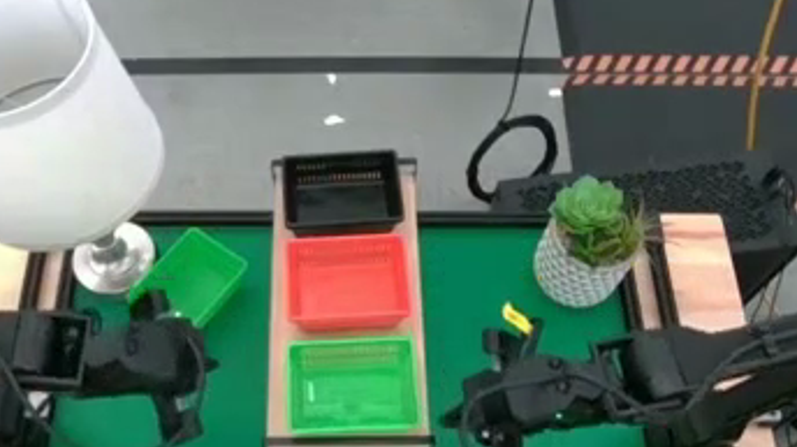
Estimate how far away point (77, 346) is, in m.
0.732
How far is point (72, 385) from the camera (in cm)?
71.7
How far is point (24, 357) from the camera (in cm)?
70.5
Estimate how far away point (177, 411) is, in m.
0.829
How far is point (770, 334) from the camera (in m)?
0.659
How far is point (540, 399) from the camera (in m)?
0.655
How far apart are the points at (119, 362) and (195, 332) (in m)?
0.120
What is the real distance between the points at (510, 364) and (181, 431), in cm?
37.1
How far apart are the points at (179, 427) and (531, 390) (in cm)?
38.9
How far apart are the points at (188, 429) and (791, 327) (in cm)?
60.6
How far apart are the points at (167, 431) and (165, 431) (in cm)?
0.4
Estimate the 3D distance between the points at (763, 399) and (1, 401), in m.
0.894
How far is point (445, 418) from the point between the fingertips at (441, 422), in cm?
1.4
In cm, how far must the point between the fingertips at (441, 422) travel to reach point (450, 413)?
2.2
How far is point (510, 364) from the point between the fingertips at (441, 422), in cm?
10.7
